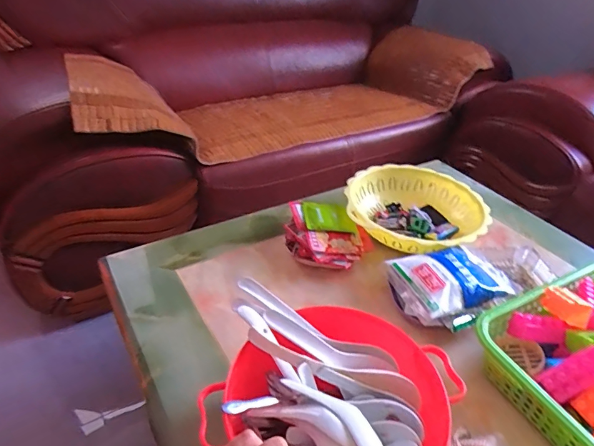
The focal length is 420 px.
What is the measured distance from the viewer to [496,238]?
2.588 ft

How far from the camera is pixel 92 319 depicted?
1.163 m

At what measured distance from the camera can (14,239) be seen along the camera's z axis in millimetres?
970

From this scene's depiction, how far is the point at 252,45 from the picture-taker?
162.3 centimetres

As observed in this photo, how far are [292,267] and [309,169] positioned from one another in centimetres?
62.5

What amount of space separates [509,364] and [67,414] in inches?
43.03

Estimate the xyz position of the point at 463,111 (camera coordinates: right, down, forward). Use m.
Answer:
(0.580, -0.388, 1.458)

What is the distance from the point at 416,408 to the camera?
17.17 inches

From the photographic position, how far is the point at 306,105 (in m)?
1.520

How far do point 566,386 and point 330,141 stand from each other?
0.963 m

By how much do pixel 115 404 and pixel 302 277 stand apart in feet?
2.552

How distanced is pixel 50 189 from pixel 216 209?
39.3 centimetres

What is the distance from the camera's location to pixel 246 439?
0.351 m

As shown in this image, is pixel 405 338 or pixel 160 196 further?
pixel 160 196

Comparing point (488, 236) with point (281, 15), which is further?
point (281, 15)

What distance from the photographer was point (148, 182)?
3.442 feet

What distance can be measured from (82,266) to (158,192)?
257 mm

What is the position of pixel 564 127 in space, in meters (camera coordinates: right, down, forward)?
(0.806, -0.288, 1.255)

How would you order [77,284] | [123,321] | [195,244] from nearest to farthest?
[123,321], [195,244], [77,284]

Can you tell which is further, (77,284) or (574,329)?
(77,284)

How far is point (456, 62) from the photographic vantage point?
1.527 metres

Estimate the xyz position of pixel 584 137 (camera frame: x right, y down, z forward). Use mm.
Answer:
(846, -252, 1226)

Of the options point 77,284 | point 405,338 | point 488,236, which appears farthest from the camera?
point 77,284
